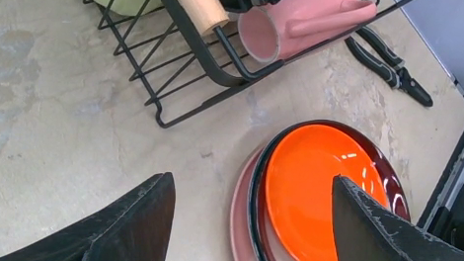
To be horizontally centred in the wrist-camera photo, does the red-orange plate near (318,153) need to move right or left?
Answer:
left
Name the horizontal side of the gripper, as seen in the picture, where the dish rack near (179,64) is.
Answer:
left
